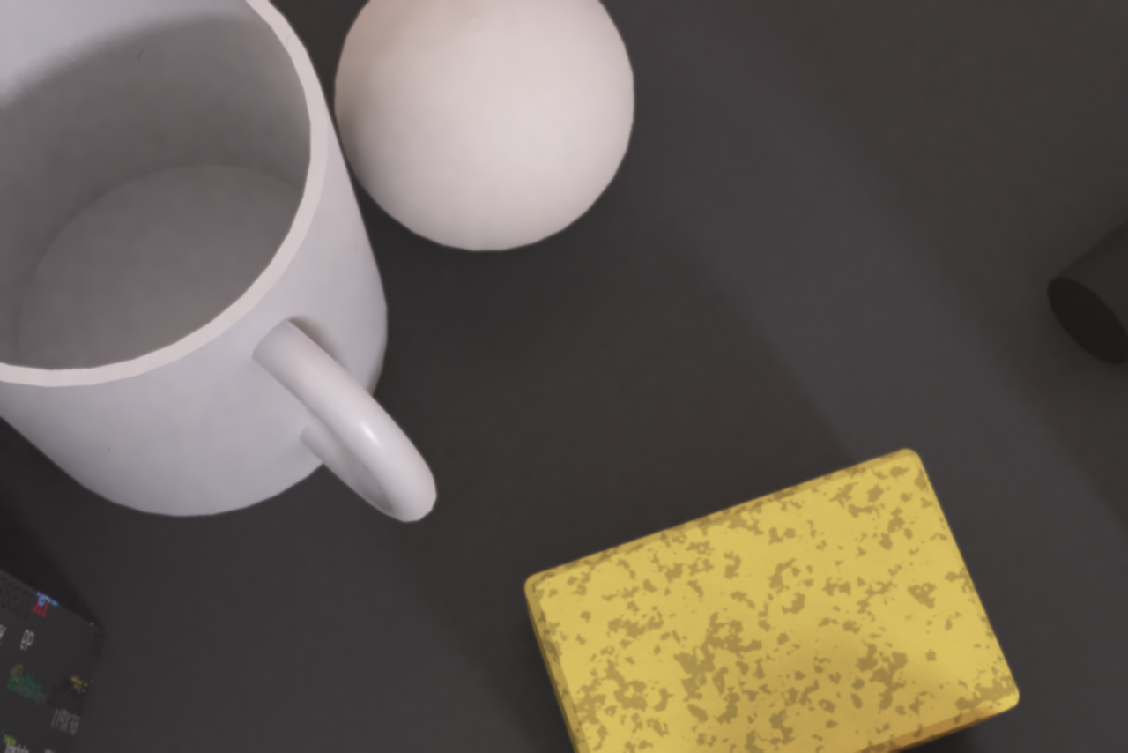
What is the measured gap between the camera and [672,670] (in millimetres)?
325

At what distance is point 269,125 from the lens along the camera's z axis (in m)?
0.37

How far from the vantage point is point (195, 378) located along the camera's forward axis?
29.7 cm

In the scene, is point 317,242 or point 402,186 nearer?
point 317,242

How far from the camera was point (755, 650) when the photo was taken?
32.6 cm

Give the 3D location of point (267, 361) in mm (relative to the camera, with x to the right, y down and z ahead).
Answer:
(-54, -3, 301)

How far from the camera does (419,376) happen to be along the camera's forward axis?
38.7cm

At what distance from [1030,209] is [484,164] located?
5.51 inches

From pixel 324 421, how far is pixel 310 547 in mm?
82

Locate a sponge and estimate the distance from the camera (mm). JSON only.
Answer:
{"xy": [776, 627], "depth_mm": 328}

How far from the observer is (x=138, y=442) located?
0.32m

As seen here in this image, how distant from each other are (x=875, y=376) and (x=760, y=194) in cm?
5.3

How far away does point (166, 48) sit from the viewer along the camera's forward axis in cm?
34.5

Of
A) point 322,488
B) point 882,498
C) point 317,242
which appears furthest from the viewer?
point 322,488

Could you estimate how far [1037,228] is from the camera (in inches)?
15.62

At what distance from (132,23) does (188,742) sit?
0.504ft

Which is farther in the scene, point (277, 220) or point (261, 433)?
point (277, 220)

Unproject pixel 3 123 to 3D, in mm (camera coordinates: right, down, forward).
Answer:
(-117, -53, 347)
